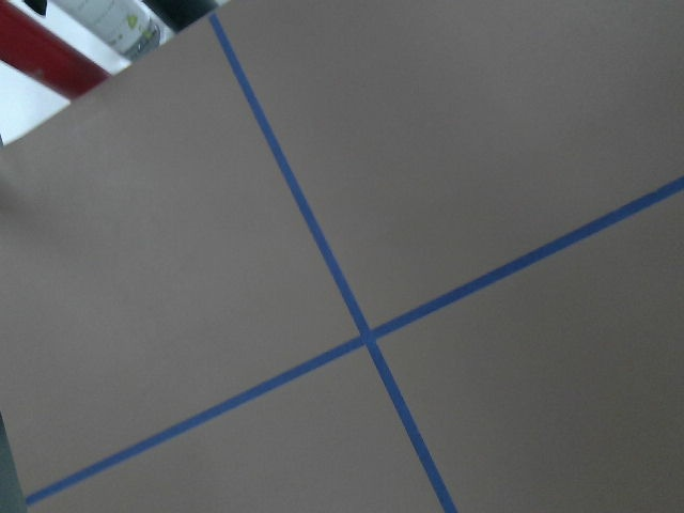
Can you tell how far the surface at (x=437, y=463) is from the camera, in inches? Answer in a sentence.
In camera coordinates, the surface at (x=437, y=463) has a depth of 16.4 in.
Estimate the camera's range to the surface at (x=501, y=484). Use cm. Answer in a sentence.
The surface at (x=501, y=484) appears at a camera distance of 40.0 cm.
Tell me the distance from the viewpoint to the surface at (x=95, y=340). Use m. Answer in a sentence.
The camera is separated from the surface at (x=95, y=340) by 0.521 m.
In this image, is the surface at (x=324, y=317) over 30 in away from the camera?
No.
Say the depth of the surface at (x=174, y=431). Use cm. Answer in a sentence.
The range from the camera to the surface at (x=174, y=431) is 48.1 cm.
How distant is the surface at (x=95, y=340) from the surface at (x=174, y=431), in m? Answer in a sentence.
The segment joining the surface at (x=174, y=431) and the surface at (x=95, y=340) has a length of 0.132 m.
